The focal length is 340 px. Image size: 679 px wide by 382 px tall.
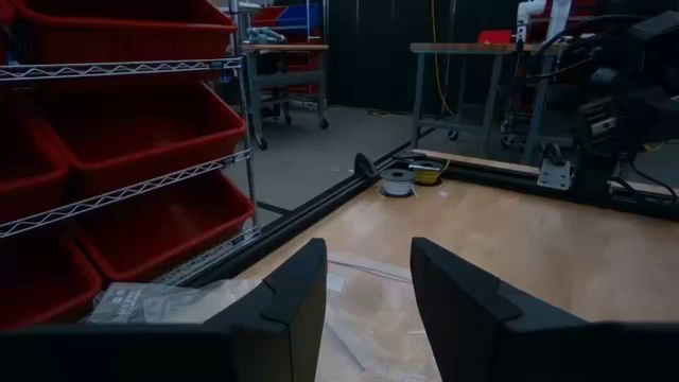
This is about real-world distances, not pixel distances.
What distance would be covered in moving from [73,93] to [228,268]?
91.7 centimetres

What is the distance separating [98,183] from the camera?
35.18 inches

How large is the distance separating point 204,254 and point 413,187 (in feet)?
2.873

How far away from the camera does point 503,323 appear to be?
0.059 meters

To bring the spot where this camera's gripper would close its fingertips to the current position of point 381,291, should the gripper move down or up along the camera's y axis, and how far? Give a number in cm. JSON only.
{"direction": "down", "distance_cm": 9.0}

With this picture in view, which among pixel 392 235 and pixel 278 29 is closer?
pixel 392 235

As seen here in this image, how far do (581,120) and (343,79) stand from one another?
15.698 feet

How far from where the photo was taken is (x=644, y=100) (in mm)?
366

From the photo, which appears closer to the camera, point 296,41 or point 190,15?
point 190,15

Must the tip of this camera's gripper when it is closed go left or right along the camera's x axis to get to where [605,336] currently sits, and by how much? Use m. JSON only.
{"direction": "right", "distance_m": 0.020}

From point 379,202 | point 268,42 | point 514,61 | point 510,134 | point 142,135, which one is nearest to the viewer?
point 379,202

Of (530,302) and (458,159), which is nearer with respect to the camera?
(530,302)

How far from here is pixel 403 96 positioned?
452.1 centimetres

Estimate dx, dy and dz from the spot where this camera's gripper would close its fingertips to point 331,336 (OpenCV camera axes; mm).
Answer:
(-20, 117, 217)

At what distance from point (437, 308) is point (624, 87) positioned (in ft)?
1.580

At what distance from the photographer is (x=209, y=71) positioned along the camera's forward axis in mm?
1109

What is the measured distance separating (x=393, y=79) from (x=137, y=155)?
13.232 ft

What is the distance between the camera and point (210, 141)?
1.134m

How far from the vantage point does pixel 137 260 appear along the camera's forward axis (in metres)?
1.067

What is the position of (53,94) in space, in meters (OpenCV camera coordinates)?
(-0.788, -0.271, 0.927)

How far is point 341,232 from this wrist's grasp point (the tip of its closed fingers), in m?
0.402

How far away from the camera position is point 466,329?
0.233 feet

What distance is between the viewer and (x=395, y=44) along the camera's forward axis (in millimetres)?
4348

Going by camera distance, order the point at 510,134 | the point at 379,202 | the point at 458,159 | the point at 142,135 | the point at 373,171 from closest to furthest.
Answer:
the point at 379,202, the point at 373,171, the point at 458,159, the point at 142,135, the point at 510,134

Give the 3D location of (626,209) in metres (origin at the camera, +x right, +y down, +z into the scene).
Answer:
(0.476, 0.025, 0.568)

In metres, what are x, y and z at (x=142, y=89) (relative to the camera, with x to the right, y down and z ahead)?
(-0.613, -0.322, 1.047)

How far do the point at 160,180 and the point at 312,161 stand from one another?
2012 millimetres
